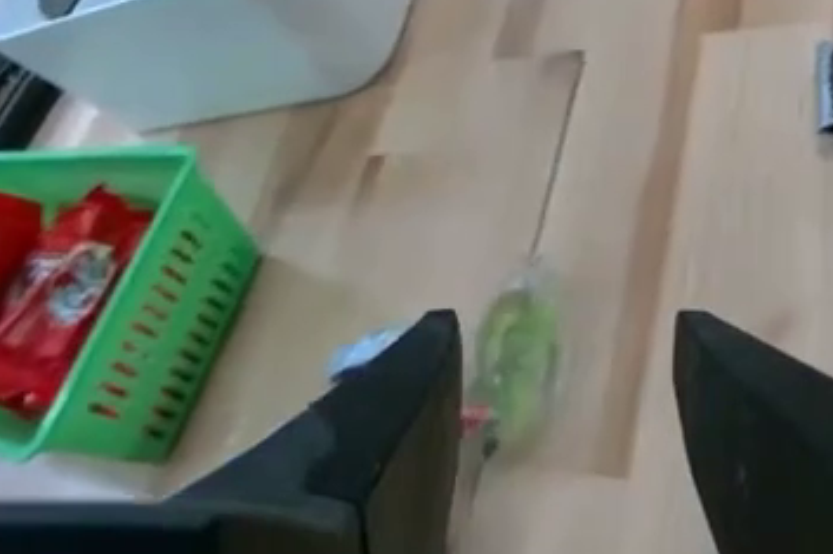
What's the sideways correction so the jaws line up with the small green-wrapped candy near 513,345? Measure in millimeters. Format: JSON Use signs: + is right. -> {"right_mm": -6}
By how much should the gripper move forward to bring its tips level with the small green-wrapped candy near 513,345? Measure in millimeters. Format: JSON -> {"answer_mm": 110}
